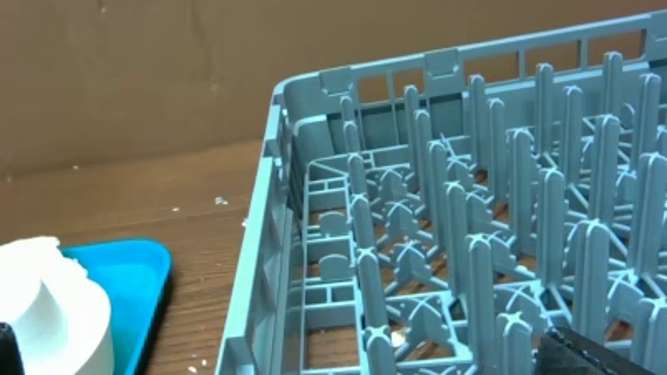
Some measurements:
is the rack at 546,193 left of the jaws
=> No.
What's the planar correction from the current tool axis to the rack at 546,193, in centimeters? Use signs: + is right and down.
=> [14.7, 6.8]
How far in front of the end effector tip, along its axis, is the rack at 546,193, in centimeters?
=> 18.8
